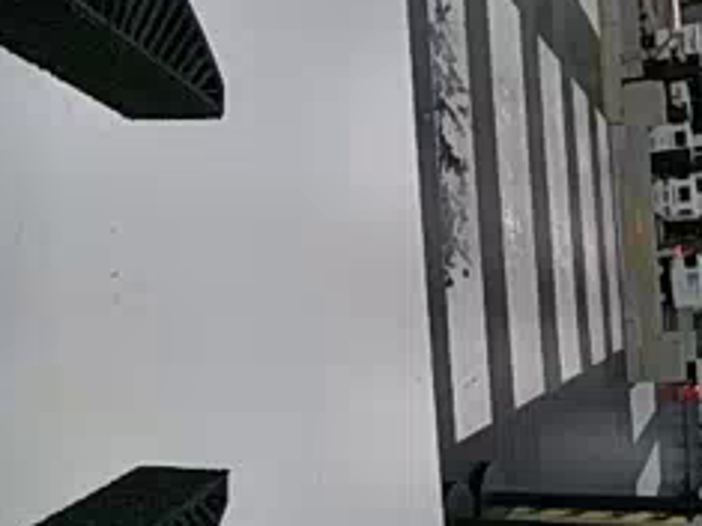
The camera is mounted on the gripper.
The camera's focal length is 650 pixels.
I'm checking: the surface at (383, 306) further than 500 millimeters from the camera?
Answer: yep
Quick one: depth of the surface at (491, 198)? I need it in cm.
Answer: Estimated at 308.5 centimeters.
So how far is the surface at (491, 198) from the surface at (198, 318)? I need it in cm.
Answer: Somewhere around 278.8 centimeters.
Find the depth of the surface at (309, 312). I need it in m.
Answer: Approximately 0.525 meters.
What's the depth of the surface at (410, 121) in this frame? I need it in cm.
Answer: Estimated at 70.8 centimeters.
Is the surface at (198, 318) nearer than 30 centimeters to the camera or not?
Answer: nope
